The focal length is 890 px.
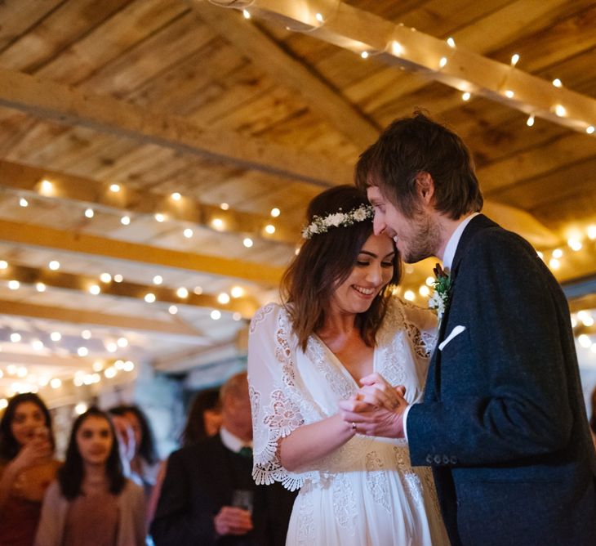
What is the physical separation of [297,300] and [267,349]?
0.20 meters

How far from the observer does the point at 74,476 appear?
15.3 feet

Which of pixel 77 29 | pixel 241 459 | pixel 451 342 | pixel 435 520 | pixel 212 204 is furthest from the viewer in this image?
pixel 212 204

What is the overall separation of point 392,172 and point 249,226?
13.3 ft

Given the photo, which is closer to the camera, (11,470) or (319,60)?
(11,470)

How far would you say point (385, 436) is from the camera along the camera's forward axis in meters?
1.89

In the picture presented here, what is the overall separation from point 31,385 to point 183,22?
26.3ft

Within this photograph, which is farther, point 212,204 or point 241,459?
point 212,204

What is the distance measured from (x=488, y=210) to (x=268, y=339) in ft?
10.2

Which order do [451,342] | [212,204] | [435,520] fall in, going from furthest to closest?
[212,204] → [435,520] → [451,342]

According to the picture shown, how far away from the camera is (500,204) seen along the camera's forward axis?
216 inches

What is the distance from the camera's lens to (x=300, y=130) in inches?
222

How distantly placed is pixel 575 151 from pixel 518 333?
3688 millimetres

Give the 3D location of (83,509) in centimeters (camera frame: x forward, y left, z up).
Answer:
(455, 109, -120)

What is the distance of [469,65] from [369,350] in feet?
6.14

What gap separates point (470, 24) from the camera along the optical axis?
4492mm

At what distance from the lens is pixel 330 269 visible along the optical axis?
2557mm

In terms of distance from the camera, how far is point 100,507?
4590 millimetres

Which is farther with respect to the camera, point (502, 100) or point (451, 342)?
point (502, 100)

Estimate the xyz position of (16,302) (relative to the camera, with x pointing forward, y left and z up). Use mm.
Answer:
(7609, 2394, -254)

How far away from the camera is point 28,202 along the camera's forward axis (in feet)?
20.8

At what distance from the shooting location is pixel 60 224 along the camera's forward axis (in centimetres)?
664

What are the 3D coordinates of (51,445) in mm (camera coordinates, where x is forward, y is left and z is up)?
(4695, 1293, -907)
